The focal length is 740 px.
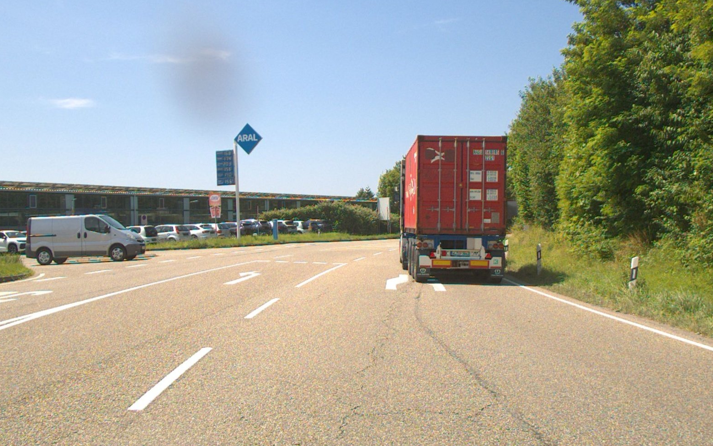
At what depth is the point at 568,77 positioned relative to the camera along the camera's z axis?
2473cm

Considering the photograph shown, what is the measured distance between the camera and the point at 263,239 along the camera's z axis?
52.9 m

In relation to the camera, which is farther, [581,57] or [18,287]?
[581,57]

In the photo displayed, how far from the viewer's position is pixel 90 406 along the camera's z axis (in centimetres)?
606

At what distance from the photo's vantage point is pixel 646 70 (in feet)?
66.6

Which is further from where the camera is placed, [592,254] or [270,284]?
[592,254]

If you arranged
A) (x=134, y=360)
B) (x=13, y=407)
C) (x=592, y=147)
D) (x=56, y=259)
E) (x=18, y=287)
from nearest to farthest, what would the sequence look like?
(x=13, y=407) < (x=134, y=360) < (x=18, y=287) < (x=592, y=147) < (x=56, y=259)

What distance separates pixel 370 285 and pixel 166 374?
1194 cm

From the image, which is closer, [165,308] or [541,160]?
[165,308]

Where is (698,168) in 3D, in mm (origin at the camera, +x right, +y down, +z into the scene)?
(8213, -1247, 17946)

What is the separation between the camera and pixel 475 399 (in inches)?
262

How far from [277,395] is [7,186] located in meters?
56.2

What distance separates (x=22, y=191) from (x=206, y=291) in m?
45.0

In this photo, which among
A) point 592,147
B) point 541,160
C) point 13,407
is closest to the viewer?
point 13,407

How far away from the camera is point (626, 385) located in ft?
23.9

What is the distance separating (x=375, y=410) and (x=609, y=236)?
22.0 metres

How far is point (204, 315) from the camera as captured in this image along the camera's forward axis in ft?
40.3

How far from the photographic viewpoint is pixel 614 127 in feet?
74.3

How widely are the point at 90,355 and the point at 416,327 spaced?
5.01 meters

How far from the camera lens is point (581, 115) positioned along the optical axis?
23967 millimetres

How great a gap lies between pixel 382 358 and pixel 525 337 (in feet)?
8.86

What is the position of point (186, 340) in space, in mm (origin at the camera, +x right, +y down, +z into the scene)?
(-2270, 1491, 9793)

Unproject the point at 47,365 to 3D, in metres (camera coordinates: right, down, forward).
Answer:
(-3.32, 1.46, 7.84)
